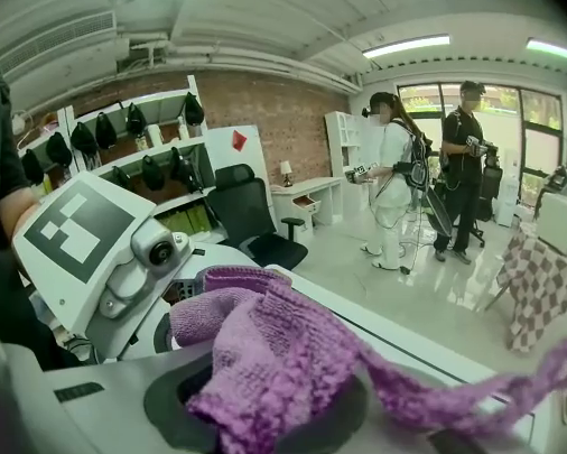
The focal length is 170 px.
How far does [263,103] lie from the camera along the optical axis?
2453 millimetres

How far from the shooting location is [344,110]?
3960 millimetres

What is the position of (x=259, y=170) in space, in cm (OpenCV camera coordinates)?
(-24.9, -61.1, 181.5)

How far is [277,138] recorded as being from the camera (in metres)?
2.722

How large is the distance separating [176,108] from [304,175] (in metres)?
2.408

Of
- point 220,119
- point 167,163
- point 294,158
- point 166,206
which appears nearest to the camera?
point 166,206

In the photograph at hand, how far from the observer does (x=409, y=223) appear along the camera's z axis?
2710 millimetres

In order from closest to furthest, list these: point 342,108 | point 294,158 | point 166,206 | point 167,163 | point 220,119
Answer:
point 166,206 → point 167,163 → point 220,119 → point 294,158 → point 342,108

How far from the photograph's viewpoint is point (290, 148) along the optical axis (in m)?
2.948

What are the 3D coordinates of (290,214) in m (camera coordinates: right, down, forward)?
(0.106, -0.177, 2.457)

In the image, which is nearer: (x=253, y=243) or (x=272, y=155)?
(x=253, y=243)

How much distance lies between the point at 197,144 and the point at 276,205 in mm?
1456

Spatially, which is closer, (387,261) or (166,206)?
(166,206)

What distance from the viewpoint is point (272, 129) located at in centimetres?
263.8

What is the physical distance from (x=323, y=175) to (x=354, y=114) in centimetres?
212.6

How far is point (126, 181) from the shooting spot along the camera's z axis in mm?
900

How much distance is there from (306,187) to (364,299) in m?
1.757

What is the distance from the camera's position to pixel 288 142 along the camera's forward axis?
9.527 ft

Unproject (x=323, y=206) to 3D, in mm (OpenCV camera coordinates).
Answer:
(707, -362, 3050)

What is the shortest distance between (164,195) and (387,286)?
255.2 cm

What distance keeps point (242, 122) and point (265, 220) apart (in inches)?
63.59

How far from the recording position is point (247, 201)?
1.567 m

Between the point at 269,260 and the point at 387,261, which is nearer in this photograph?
the point at 269,260
